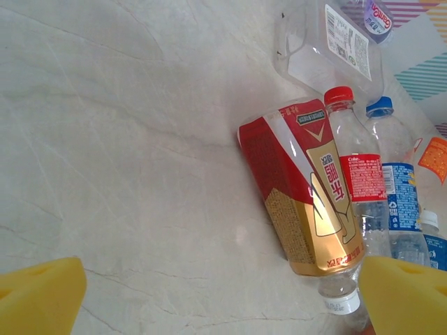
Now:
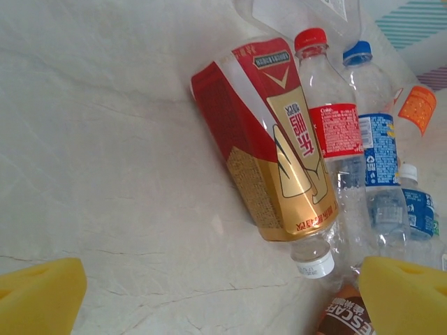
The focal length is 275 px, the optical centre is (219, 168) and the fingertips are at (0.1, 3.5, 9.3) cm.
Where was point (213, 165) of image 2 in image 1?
[253, 202]
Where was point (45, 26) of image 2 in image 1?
[130, 84]
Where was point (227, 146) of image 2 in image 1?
[267, 188]
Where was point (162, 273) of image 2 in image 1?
[205, 297]
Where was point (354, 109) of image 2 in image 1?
[378, 160]
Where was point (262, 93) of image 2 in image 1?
[302, 146]
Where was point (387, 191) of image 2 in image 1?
[409, 236]
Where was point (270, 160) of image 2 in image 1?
[306, 202]
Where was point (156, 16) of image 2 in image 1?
[211, 74]
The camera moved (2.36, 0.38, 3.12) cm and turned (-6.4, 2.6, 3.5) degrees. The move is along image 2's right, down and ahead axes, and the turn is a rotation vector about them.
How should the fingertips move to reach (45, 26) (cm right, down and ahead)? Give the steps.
Match in image 1: (130, 84)
Lens distortion: small
Corrected for the turn = (130, 84) rotated by (6.4, -2.6, -3.5) degrees = (106, 54)
Disparity in x = 106 − 45 = 61 px
Pixels from centre = 106 − 219 = -113 px
Depth = (focal length × move right − pixels from centre × move ahead) ÷ disparity = (275 × 2.36 − (-113) × 3.12) ÷ 61 = (649 − (-352.56)) ÷ 61 = 1001.56 ÷ 61 = 16.4 cm
Right of the camera ≈ -10.5 cm
Down from the camera ≈ -8.6 cm
From the fingertips = (right, down, depth) − fingertips = (-10.5, -8.6, 16.4) − (0.1, 3.5, 9.3) = (-10.6, -12.1, 7.1) cm
Would closing now pinch that exact spot? no
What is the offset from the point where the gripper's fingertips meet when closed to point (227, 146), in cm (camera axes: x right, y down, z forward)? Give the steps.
Match in image 1: (267, 188)
Lens distortion: small
Corrected for the turn = (267, 188) rotated by (6.4, -2.6, -3.5) degrees = (254, 155)
Disparity in x = 254 − 227 = 27 px
Pixels from centre = 254 − 219 = 35 px
Depth = (focal length × move right − pixels from centre × move ahead) ÷ disparity = (275 × 2.36 − 35 × 3.12) ÷ 27 = (649 − 109.2) ÷ 27 = 539.8 ÷ 27 = 20.0 cm
Right of the camera = (x − centre x) × depth ÷ focal length = (227 − 219) × 20.0 ÷ 275 = 0.6 cm
Down from the camera = (y − centre y) × depth ÷ focal length = (146 − 168) × 20.0 ÷ 275 = -1.6 cm
From the fingertips = (right, down, depth) − fingertips = (0.6, -1.6, 20.0) − (0.1, 3.5, 9.3) = (0.5, -5.1, 10.7) cm
Would closing now pinch that exact spot? no
